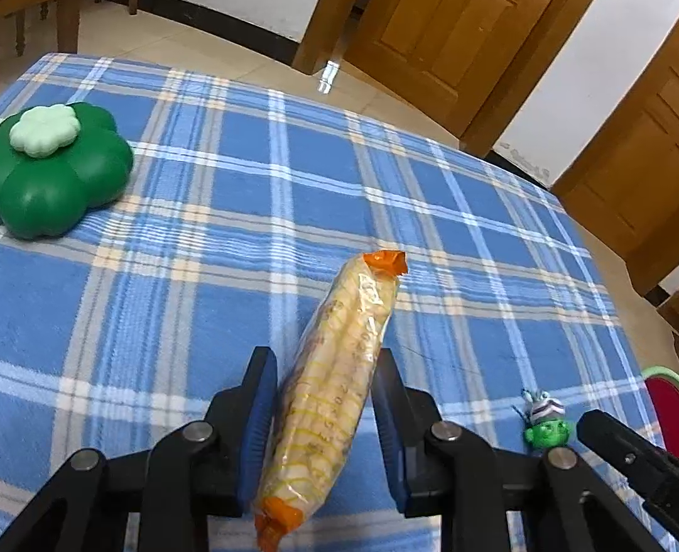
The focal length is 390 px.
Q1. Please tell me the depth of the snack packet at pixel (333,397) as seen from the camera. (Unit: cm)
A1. That's 10.2 cm.

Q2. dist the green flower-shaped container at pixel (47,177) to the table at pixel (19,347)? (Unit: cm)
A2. It comes to 7.8 cm.

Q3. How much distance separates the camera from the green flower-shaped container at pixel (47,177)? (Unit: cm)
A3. Roughly 13.6 cm from the viewpoint.

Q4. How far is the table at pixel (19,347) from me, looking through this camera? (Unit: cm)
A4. Looks like 11.5 cm.

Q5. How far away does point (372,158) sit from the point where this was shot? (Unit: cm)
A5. Depth: 29.1 cm.

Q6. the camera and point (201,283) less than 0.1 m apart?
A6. No

